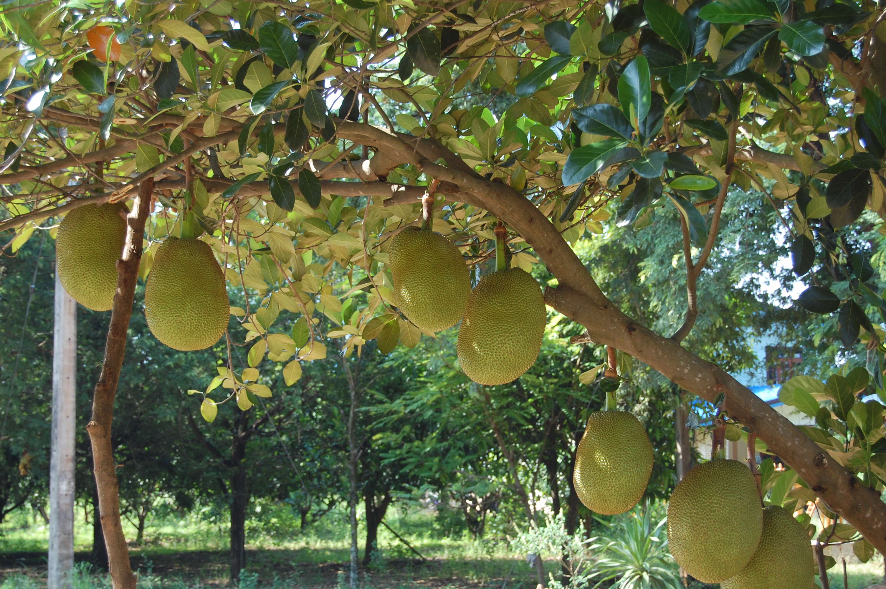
Give an estimate of the distance between the jackfruit at pixel (715, 520) and the green leaf at pixel (635, 90). I need it in feet. Round it. Just the number.

4

What is the distance between the camera and the green leaf at pixel (635, 90)? I need it in feet. Round it. Just the number.

6

Could you estimate how far the jackfruit at pixel (715, 520) is from the camera? I need it in feet. Round it. Just the number.

9

